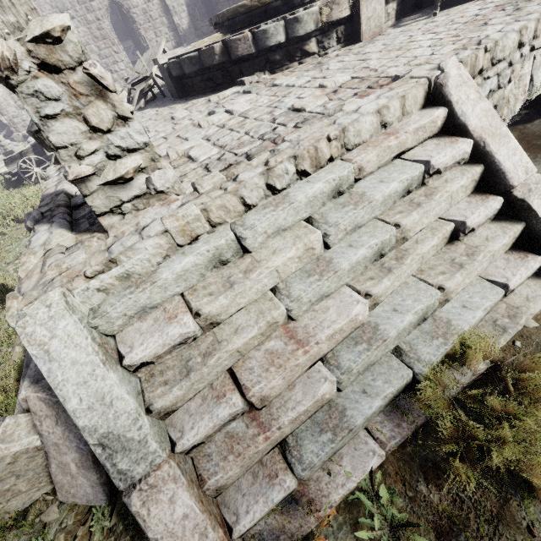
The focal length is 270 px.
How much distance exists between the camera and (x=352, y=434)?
1951mm

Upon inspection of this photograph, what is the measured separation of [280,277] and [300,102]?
2291mm

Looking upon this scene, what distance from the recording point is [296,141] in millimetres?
2215

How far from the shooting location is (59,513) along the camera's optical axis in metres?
2.29

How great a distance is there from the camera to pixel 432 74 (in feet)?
7.79

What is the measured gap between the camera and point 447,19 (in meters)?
4.26

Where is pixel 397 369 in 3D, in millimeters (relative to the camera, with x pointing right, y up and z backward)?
(977, -763, -2078)

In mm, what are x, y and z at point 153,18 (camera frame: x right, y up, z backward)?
(-8819, 19006, -20375)

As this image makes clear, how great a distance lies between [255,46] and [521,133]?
4.60 m

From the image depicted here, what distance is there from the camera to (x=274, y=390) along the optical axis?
188 cm

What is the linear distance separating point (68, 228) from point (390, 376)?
2998 millimetres

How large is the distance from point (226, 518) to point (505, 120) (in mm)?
4880

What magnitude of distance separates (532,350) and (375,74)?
329 cm

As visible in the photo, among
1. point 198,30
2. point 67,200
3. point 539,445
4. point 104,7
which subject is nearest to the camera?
point 539,445

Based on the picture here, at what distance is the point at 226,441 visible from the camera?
1.84m

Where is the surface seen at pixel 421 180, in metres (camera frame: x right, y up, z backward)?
(1.32, 0.79, -2.38)

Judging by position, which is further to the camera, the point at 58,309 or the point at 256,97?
the point at 256,97

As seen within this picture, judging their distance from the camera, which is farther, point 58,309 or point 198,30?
point 198,30

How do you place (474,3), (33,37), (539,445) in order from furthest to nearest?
(474,3), (539,445), (33,37)

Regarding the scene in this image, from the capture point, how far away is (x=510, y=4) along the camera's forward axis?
12.4ft

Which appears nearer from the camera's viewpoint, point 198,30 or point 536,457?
point 536,457

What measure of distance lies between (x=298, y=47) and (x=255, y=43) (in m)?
0.77

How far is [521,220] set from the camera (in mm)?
2430
